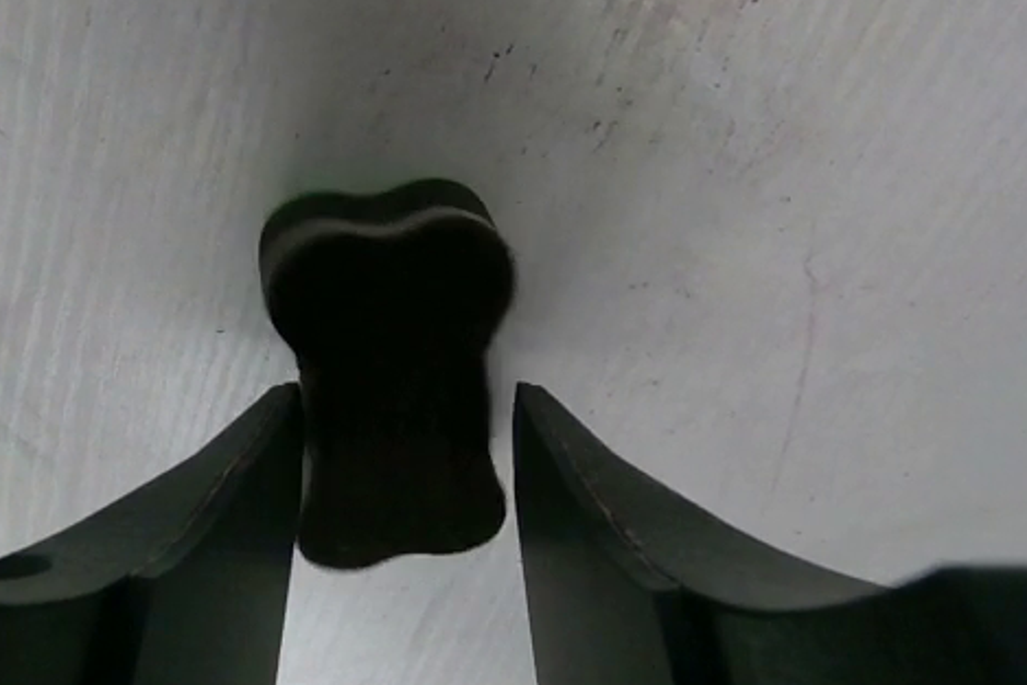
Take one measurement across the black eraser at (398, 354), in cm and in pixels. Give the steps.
True size ≈ 6.9 cm
Edges: (375, 192), (427, 554)
Apparent size = √((427 − 375)² + (554 − 192)²) = 366 px
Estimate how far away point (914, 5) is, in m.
0.14
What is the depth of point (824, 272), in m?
0.16
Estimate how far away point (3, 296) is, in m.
0.17
